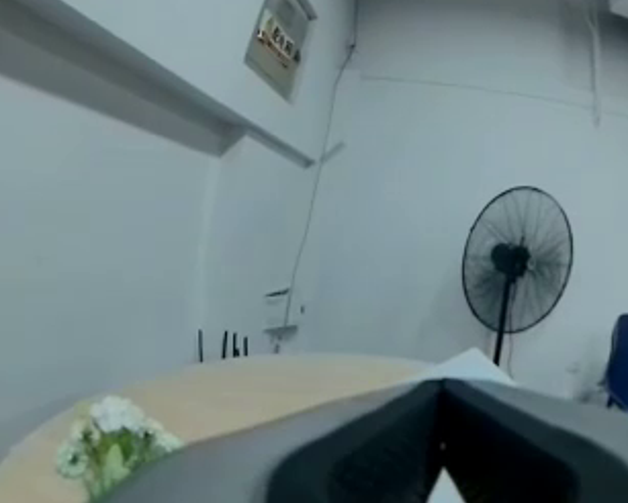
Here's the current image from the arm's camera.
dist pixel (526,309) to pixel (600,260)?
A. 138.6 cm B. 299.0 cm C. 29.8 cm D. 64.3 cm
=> D
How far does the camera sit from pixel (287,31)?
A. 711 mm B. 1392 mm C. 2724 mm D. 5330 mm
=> B
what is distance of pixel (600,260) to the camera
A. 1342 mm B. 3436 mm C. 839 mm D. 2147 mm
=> A
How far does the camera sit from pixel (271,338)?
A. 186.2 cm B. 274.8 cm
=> A
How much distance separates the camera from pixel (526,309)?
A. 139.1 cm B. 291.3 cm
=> A
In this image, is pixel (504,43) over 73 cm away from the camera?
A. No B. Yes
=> B
